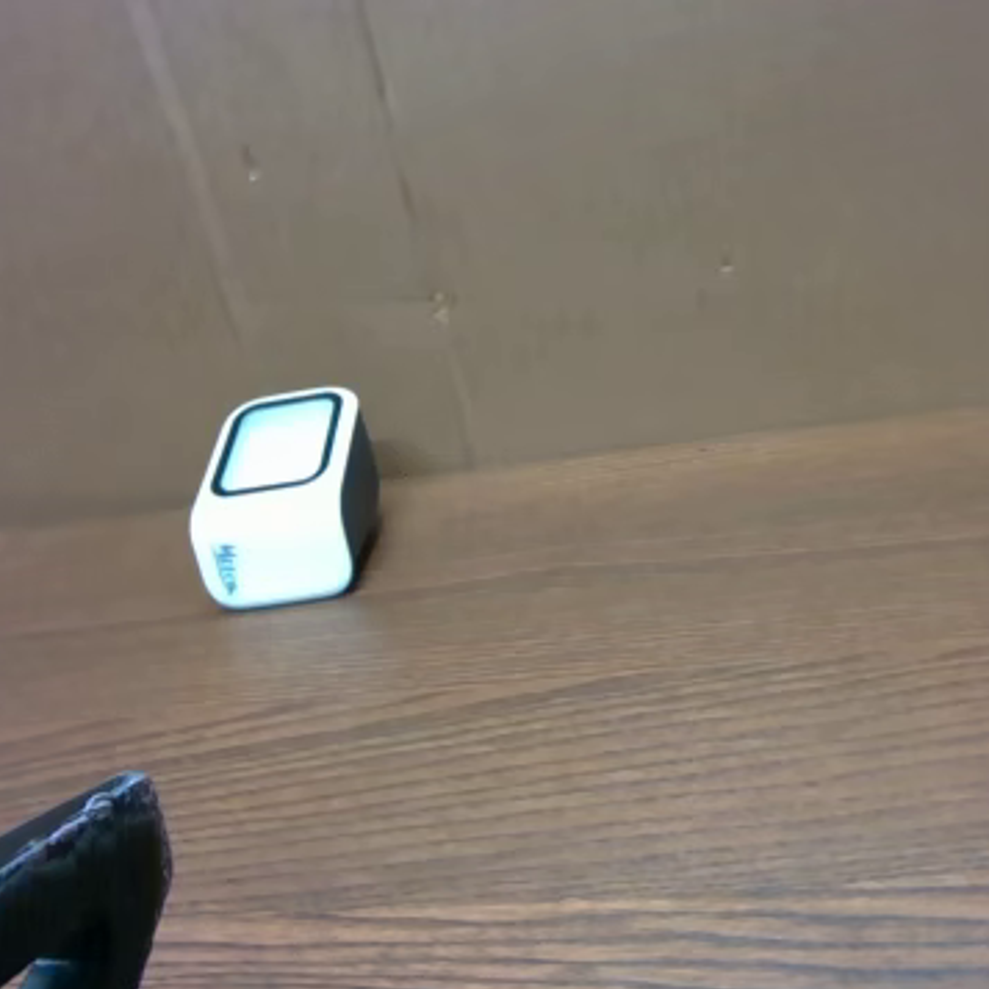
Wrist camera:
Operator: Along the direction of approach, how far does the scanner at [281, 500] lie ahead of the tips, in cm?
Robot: 39 centimetres.
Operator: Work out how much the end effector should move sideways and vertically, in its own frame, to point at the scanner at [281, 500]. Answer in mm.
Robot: Left: 180 millimetres; down: 142 millimetres.
